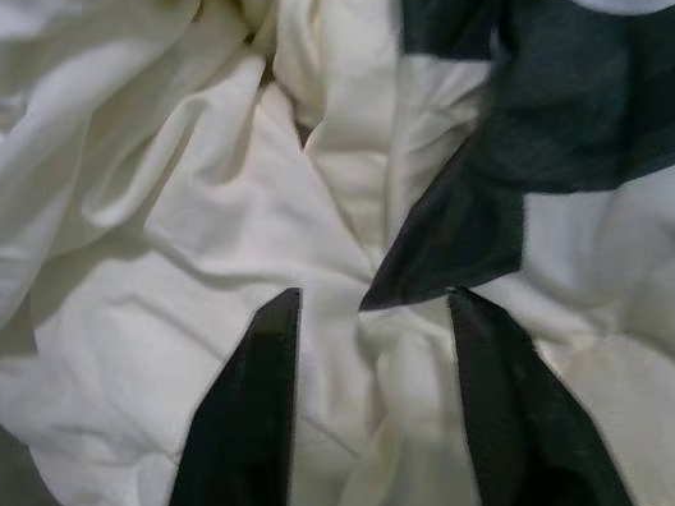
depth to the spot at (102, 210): 15.0 centimetres
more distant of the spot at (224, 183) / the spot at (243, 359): The spot at (224, 183)
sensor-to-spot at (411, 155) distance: 14.0 centimetres
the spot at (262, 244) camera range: 16.1 centimetres
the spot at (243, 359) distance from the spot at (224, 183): 8.3 centimetres
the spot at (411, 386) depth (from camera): 13.3 centimetres
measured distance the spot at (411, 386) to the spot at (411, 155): 6.2 centimetres
